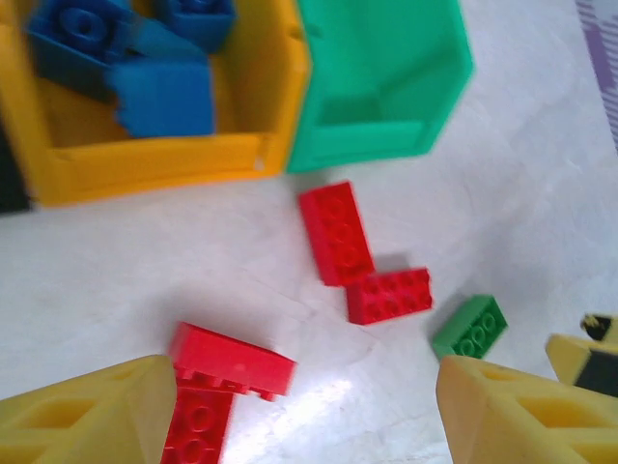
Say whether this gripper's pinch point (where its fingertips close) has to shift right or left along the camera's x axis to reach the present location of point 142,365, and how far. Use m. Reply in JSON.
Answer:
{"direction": "left", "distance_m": 0.036}

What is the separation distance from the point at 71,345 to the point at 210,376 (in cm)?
7.2

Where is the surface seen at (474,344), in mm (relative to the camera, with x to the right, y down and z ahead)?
(135, 88, 298)

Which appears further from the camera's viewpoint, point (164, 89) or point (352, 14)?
point (352, 14)

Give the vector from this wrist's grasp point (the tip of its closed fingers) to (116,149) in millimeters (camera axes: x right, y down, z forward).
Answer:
(-82, -72, 71)

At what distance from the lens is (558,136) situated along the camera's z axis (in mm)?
417

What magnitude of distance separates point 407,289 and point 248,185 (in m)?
0.132

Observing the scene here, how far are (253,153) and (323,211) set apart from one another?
0.062 m

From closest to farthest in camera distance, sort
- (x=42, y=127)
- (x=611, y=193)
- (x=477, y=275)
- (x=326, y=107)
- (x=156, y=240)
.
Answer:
(x=42, y=127), (x=156, y=240), (x=326, y=107), (x=477, y=275), (x=611, y=193)

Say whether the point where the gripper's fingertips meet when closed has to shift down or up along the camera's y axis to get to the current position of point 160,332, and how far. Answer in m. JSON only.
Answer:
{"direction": "down", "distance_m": 0.020}

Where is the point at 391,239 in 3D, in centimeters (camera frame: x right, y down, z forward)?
(6.8, 0.5, 29.2)

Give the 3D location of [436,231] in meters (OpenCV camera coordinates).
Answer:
(0.111, -0.001, 0.315)

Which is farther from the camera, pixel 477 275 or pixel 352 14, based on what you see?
pixel 477 275

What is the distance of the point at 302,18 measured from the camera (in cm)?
17.6

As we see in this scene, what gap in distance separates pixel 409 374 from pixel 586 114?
395 mm

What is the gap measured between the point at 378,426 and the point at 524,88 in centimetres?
36.4

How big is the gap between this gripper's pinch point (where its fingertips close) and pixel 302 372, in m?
0.164

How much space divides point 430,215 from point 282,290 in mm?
146

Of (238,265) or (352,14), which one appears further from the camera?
(352,14)

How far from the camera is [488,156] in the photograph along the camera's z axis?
14.00 inches

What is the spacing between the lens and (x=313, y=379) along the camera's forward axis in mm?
250

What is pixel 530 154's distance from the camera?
38.9 centimetres

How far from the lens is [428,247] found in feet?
1.016

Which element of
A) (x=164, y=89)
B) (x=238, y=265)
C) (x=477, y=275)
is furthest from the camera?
(x=477, y=275)

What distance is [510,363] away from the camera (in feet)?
1.134

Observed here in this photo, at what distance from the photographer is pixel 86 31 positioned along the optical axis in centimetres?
16.7

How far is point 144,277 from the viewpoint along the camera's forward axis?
20.8 cm
